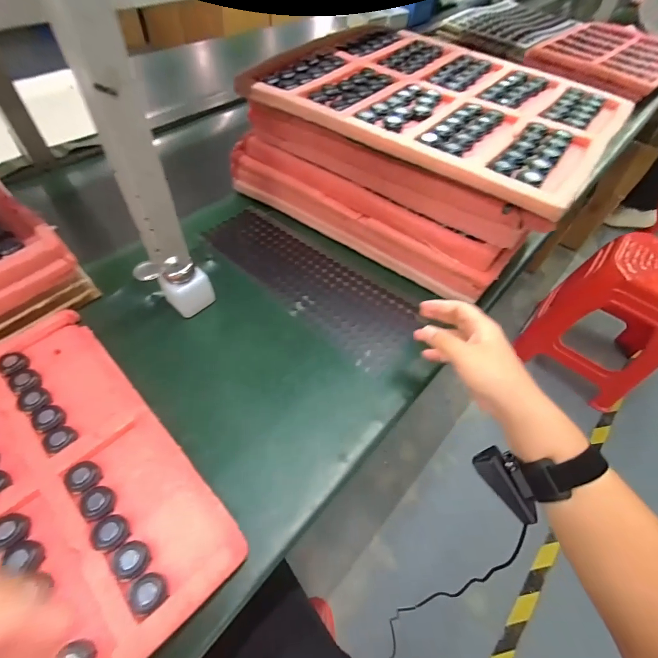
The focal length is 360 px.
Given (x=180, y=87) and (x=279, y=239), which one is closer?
(x=279, y=239)

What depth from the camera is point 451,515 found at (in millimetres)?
1041

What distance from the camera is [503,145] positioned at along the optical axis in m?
0.444

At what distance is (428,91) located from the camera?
535 millimetres

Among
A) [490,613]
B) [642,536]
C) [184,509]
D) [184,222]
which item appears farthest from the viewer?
[490,613]

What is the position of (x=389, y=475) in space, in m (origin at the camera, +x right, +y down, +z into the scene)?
(0.183, 0.447, 1.091)

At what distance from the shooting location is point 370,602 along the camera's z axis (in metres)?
0.932

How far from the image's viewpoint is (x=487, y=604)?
3.050 feet

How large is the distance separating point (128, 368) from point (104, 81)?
0.986 feet

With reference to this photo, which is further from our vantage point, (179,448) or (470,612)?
(470,612)

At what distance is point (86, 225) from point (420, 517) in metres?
1.139

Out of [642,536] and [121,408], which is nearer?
[642,536]

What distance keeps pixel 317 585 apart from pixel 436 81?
119.6 cm

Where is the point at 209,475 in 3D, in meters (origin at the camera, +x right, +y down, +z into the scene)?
(-0.130, 0.159, 0.389)

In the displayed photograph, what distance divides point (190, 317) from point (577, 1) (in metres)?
2.770

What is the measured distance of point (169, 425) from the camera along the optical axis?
0.405 m

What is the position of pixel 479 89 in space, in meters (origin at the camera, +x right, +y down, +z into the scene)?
(0.233, -0.371, 0.555)

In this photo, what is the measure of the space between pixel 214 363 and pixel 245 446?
116mm

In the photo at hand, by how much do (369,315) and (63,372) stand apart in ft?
1.308

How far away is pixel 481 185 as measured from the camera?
1.382ft

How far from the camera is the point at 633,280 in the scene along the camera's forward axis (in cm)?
105.4

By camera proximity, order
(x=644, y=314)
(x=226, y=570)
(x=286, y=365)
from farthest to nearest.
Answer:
(x=644, y=314) > (x=286, y=365) > (x=226, y=570)

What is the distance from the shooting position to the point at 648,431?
5.018 ft
